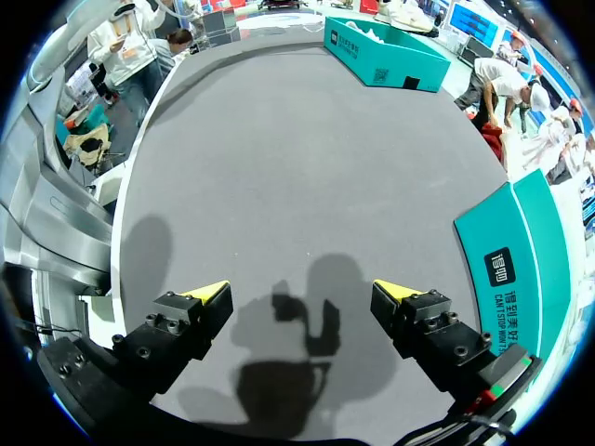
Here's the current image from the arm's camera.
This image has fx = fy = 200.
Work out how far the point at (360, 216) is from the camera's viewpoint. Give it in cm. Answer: 28.0 cm.
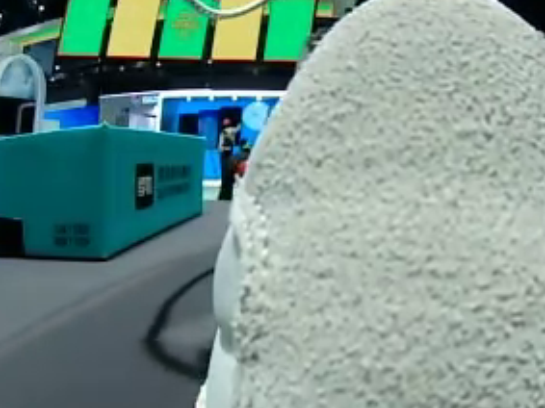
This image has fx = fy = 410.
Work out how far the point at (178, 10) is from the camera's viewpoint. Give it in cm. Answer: 555.6 cm.
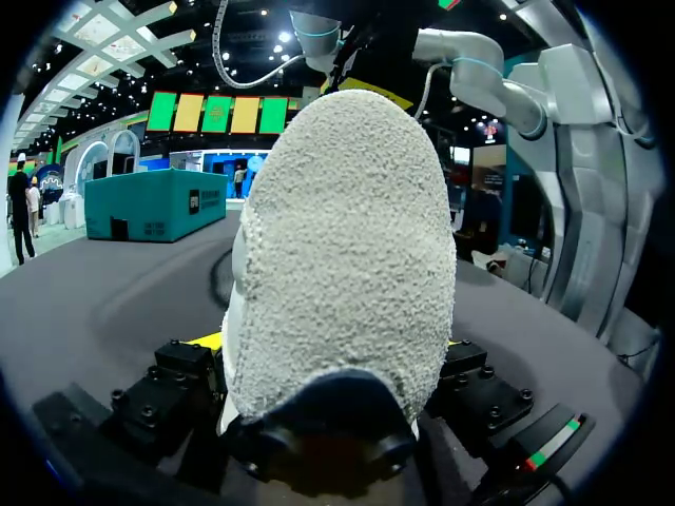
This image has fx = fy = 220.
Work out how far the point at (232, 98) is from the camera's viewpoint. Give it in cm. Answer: 433.2 cm.
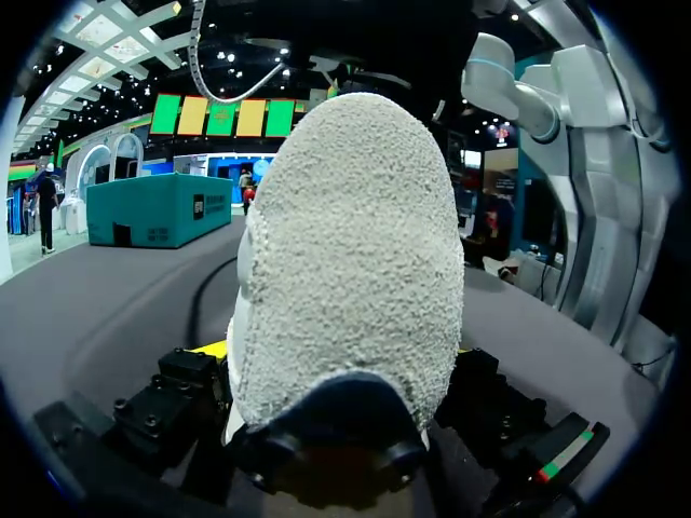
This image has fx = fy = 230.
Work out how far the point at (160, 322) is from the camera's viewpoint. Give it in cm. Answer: 14.6 cm.
